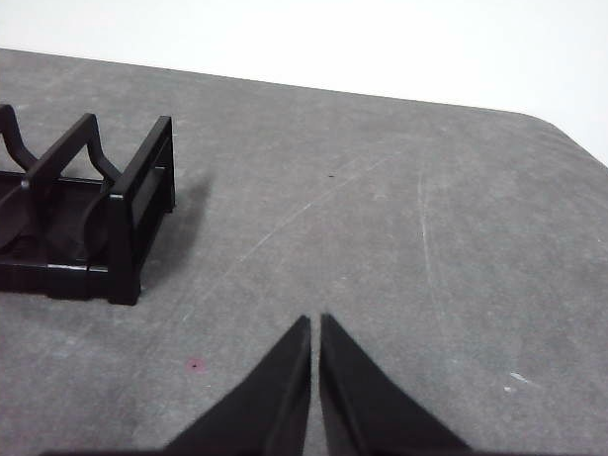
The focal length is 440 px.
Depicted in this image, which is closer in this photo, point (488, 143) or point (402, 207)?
point (402, 207)

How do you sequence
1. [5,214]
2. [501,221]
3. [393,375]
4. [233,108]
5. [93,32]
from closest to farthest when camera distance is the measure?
[393,375], [5,214], [501,221], [233,108], [93,32]

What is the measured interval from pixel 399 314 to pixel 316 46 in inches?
18.84

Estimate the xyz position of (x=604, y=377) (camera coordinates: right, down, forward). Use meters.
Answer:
(0.186, 0.093, 0.274)

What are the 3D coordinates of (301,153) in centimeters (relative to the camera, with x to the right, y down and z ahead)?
(-0.3, -8.2, 49.2)

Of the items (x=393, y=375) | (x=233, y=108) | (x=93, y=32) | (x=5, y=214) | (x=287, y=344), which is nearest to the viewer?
(x=287, y=344)

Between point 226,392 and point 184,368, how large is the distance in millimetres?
28

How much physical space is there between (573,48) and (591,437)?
1.984 feet

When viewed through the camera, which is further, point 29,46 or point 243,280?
point 29,46

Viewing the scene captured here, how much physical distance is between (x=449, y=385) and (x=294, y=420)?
19.3 centimetres

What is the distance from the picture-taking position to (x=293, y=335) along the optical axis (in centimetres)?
10.7

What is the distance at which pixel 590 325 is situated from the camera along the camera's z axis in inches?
12.28

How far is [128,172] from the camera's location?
10.24 inches

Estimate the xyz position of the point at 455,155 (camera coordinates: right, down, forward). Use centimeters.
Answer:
(18.4, -8.8, 53.9)

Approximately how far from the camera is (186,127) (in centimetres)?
51.1

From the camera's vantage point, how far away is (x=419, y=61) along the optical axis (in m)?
0.66

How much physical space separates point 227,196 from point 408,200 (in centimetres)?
17.3

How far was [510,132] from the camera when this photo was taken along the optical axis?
639mm

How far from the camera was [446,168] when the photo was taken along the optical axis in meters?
0.51

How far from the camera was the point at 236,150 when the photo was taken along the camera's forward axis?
1.562 ft

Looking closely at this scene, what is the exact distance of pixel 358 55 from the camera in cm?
65.8

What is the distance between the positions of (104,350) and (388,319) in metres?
0.17

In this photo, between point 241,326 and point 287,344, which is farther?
point 241,326
